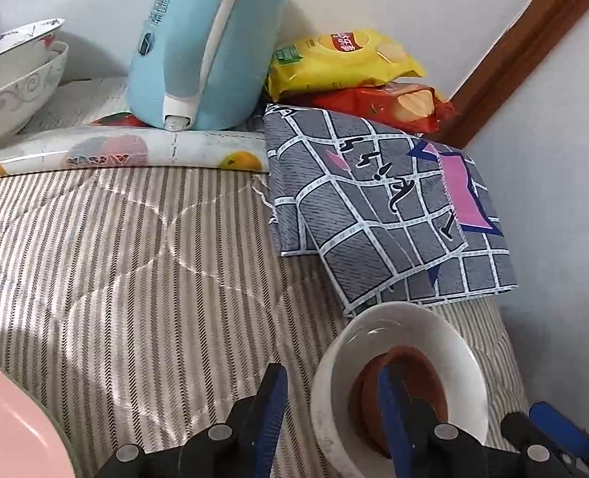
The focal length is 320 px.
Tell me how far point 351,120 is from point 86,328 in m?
0.27

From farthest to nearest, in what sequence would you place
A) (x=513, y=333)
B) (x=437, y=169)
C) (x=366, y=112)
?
(x=513, y=333) → (x=366, y=112) → (x=437, y=169)

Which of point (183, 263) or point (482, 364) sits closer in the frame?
point (183, 263)

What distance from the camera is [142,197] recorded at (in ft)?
0.77

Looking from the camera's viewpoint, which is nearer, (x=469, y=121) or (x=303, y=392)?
(x=303, y=392)

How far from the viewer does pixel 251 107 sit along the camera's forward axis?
30.8 centimetres

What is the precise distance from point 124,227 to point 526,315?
516 mm

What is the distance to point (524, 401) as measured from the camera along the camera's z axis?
24.7 centimetres

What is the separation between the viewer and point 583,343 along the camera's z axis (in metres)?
0.27

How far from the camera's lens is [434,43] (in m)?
0.39

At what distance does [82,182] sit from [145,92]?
9.7cm

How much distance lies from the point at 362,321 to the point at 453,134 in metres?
0.49

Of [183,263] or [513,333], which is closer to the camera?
[183,263]

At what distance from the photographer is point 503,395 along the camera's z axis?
238 millimetres

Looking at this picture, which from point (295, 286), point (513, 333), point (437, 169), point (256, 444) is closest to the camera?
point (256, 444)

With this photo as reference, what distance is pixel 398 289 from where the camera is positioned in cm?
25.3

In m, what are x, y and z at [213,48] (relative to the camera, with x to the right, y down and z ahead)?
(-0.070, -0.160, 0.221)

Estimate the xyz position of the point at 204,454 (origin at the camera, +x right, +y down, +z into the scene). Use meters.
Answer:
(-0.022, 0.047, 0.056)

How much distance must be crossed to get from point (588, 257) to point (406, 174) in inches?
11.43

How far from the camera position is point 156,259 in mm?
209

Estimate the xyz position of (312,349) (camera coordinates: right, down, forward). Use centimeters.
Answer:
(1.2, 7.6, 20.7)

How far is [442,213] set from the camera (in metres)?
0.29

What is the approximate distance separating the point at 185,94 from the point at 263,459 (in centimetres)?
25.4
